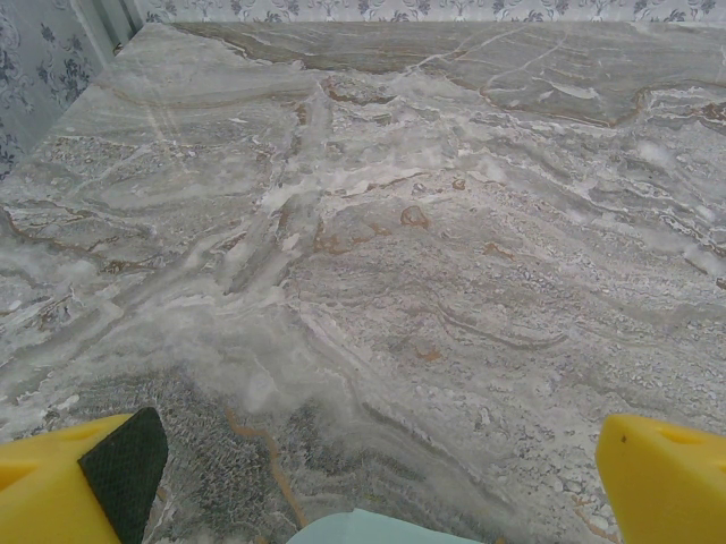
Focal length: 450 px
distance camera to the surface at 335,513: 14.1 cm.
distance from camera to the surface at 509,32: 34.0 cm.
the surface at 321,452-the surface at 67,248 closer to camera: The surface at 321,452.
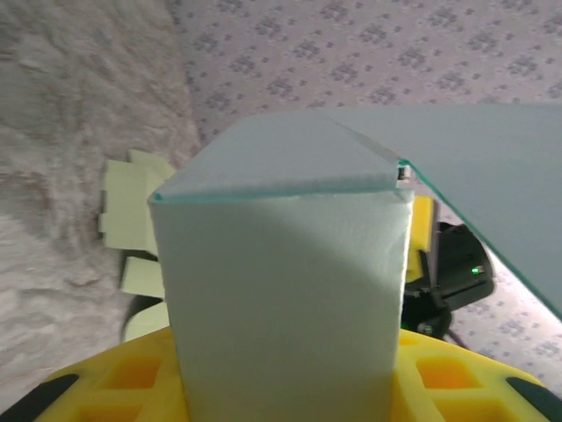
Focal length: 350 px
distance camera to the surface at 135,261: 35.0 cm.
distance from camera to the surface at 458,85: 65.6 cm.
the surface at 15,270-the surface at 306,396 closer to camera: The surface at 306,396.
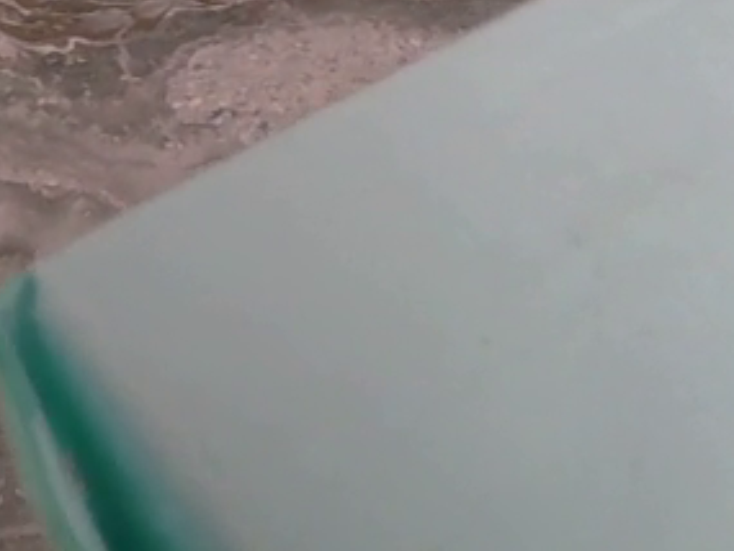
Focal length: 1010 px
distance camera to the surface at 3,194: 18.4 cm.
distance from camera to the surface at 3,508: 14.8 cm.
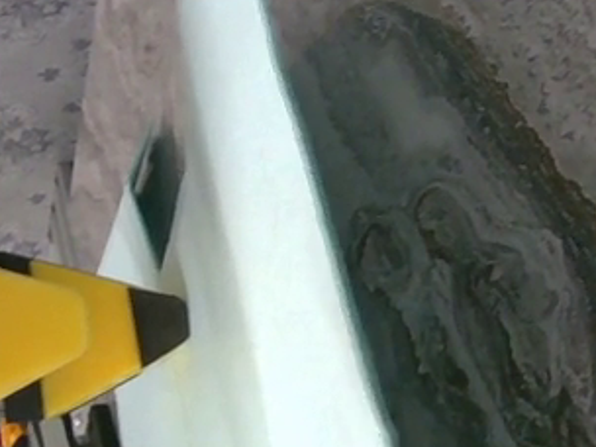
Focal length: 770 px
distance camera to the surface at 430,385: 17.1 cm.
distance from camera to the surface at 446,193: 16.5 cm.
